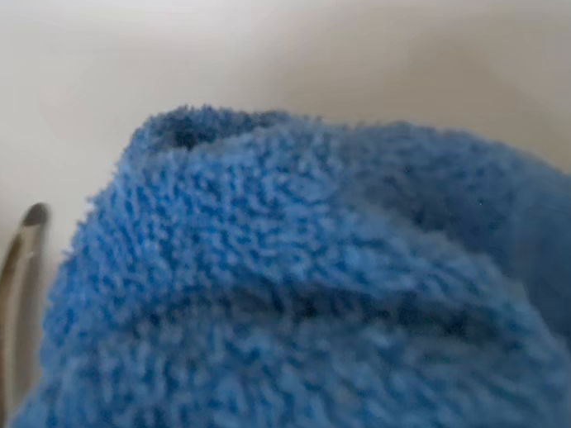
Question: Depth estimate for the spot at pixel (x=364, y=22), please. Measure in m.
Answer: 0.189

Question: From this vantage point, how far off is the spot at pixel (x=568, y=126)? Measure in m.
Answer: 0.176

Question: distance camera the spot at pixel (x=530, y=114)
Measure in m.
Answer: 0.178

